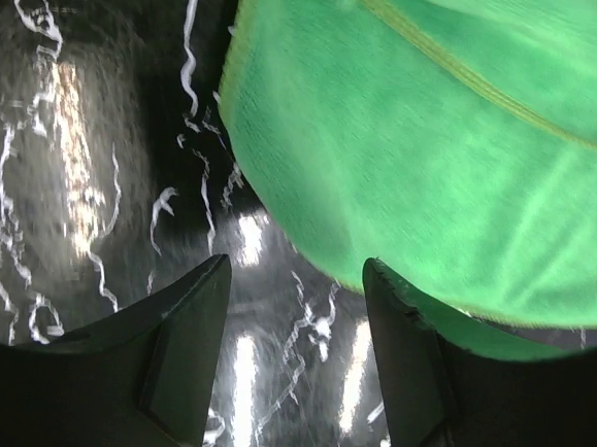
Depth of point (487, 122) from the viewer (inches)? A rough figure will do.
Around 7 in
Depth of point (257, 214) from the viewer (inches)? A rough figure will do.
Around 7 in
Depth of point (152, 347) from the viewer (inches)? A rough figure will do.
Around 3 in
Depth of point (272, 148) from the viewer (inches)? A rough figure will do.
Around 6 in
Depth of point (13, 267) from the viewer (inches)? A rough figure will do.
Around 6 in
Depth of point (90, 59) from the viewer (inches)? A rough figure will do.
Around 5 in
